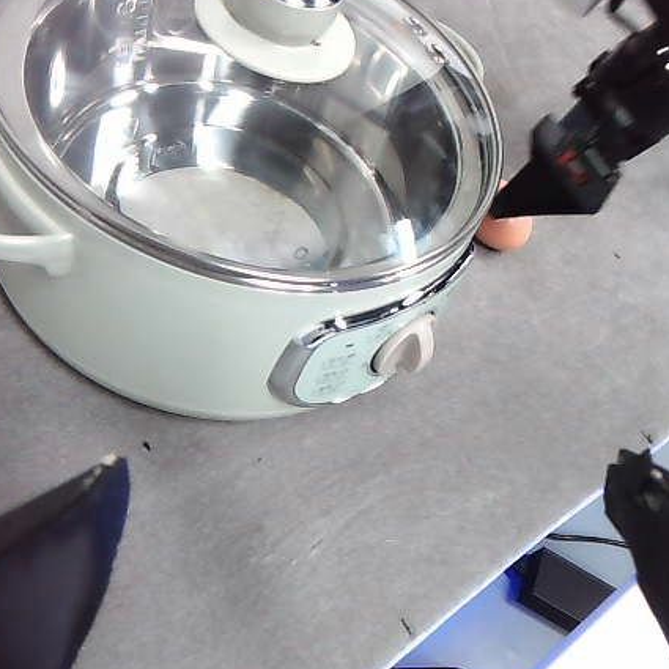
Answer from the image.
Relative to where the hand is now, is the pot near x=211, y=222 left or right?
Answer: The pot near x=211, y=222? left.
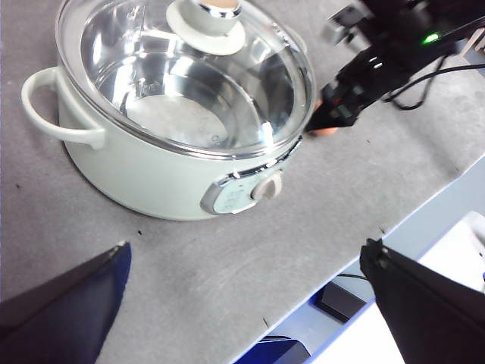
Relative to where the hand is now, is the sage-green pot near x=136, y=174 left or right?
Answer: The sage-green pot near x=136, y=174? left.
